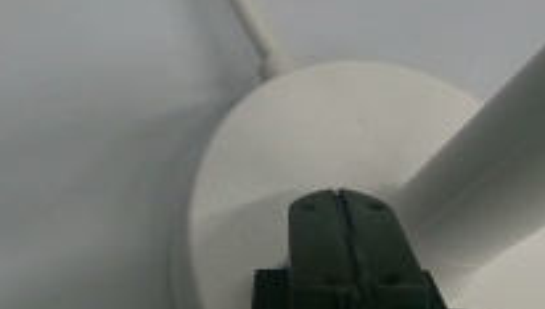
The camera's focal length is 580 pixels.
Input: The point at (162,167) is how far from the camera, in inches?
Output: Approximately 6.0 in.
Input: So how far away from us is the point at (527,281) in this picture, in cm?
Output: Close to 12.6 cm.
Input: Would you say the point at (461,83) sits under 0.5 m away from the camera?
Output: yes
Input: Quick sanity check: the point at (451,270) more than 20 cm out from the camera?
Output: no
